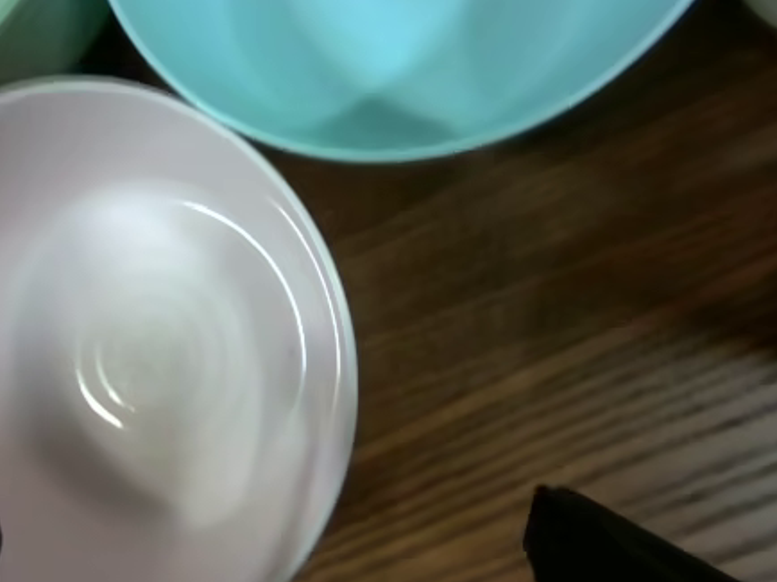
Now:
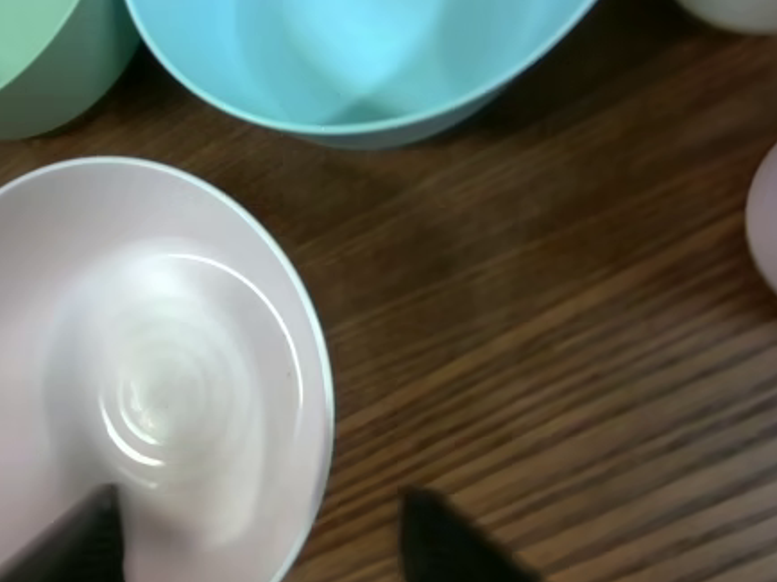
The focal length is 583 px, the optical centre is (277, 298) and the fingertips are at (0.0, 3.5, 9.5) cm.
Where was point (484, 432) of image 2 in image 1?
[493, 475]
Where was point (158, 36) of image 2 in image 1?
[134, 16]
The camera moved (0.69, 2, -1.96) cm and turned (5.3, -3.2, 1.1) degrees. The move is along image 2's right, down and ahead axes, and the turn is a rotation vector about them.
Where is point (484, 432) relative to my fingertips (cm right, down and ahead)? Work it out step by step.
Same point in image 1: (493, 475)
Lens distortion: small
Corrected for the turn = (493, 475) rotated by (-5.3, 3.2, -1.1) degrees = (543, 536)
Parallax in y = 536 - 432 = 104 px
Pixels from centre = 536 - 298 = 238 px
Depth = (focal length * move down - pixels from centre * move ahead) / parallax = (583 * 2 - 238 * (-1.96)) / 104 = (1166 - (-466.48)) / 104 = 1632.48 / 104 = 15.7 cm
Right of the camera = (x - centre x) * depth / focal length = (484 - 277) * 15.7 / 583 = 5.6 cm
Down from the camera = (y - centre y) * depth / focal length = (432 - 298) * 15.7 / 583 = 3.6 cm
Offset = (right, down, depth) - fingertips = (5.6, 3.6, 15.7) - (0.0, 3.5, 9.5) = (5.6, 0.1, 6.2) cm
Between the fingers? no
